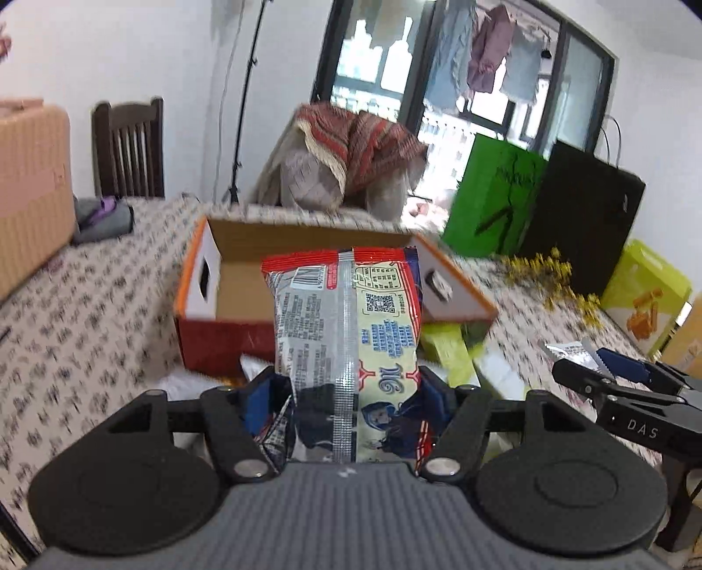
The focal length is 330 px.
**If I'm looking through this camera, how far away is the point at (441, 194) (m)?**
3.67 metres

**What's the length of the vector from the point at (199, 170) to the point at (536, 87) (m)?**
3.03 metres

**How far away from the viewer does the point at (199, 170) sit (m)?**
1.64 metres

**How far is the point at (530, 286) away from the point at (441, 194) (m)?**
3.33 metres

